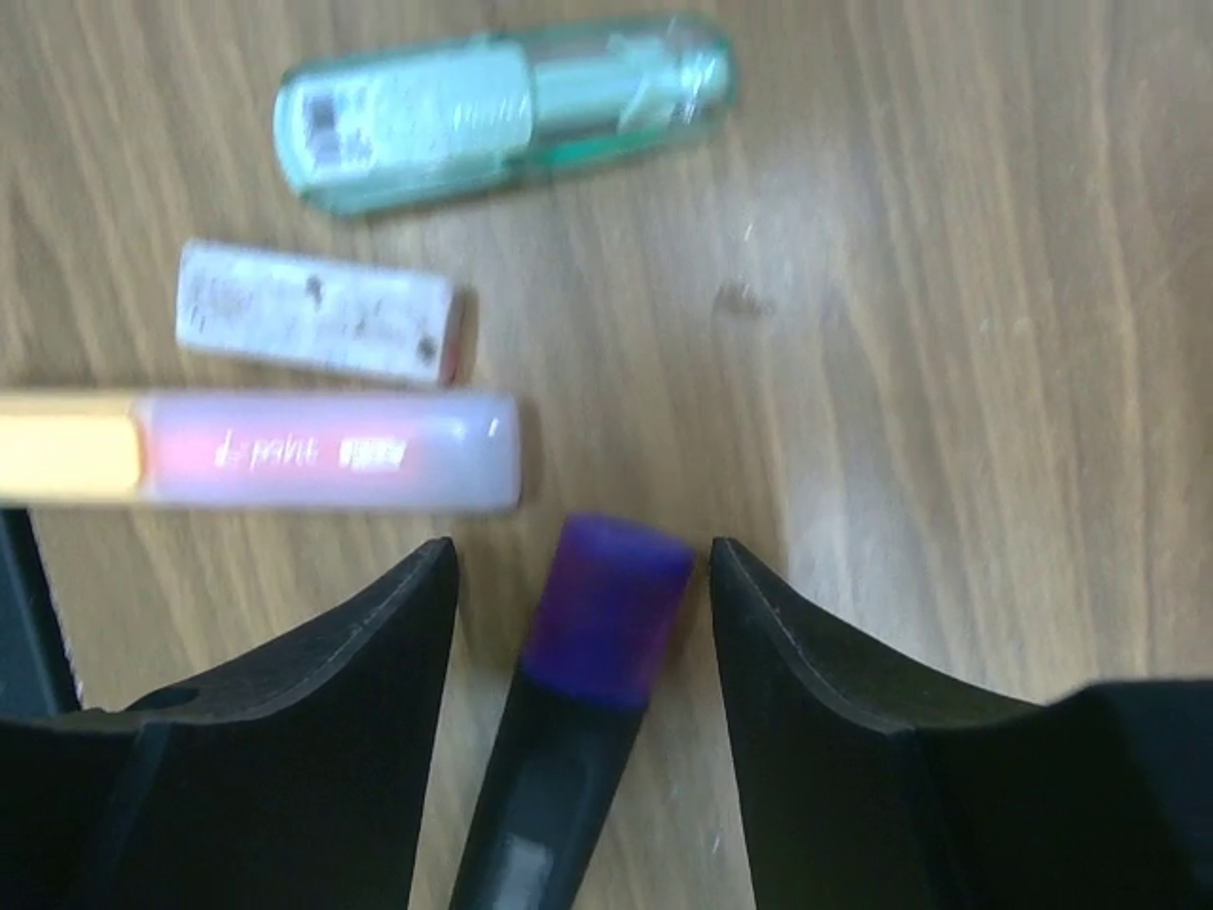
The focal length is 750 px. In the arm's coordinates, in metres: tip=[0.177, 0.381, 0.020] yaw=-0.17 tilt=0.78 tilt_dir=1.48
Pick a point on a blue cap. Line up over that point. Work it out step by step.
Blue cap: pixel (620, 577)
Where the gripper would land: (581, 557)
Gap right in the picture ≈ 0.008 m
Gap up in the picture ≈ -0.002 m
Picture right, in the arm's axes = (cos(yaw), sin(yaw)) = (cos(-0.17), sin(-0.17)) = (0.986, -0.169)
Picture up, in the arm's axes = (-sin(yaw), cos(yaw)) = (0.169, 0.986)
Move = gap right × picture right + gap up × picture up = 0.008 × (0.986, -0.169) + (-0.002) × (0.169, 0.986) = (0.008, -0.003) m
New position = tip + move = (0.177, 0.381) + (0.008, -0.003) = (0.185, 0.378) m
Length of the move = √(0.008² + (-0.003)²) = 0.009 m
Lined up before moving (within 0.02 m)? 0.009 < 0.02, so yes
